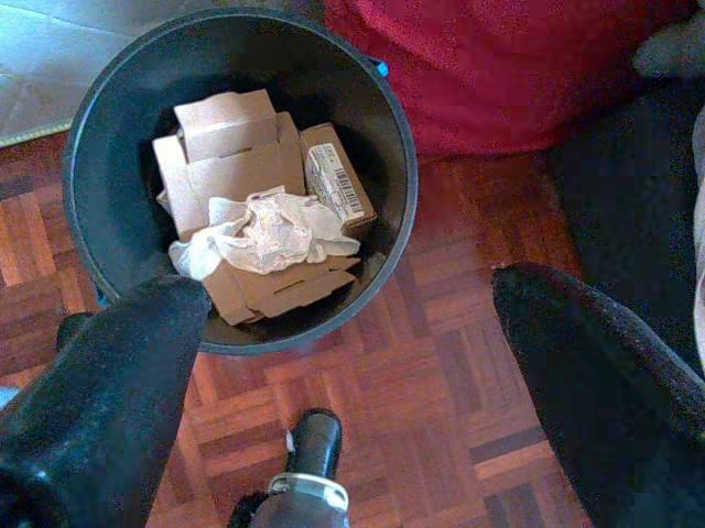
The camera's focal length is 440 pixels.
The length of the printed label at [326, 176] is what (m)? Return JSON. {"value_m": 0.088}
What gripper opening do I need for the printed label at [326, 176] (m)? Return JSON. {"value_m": 0.041}
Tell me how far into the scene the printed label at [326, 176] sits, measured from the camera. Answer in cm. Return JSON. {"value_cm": 46.9}
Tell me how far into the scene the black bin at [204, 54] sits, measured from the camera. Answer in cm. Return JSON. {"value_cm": 42.2}
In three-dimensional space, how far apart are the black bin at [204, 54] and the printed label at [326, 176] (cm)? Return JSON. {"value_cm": 16.4}
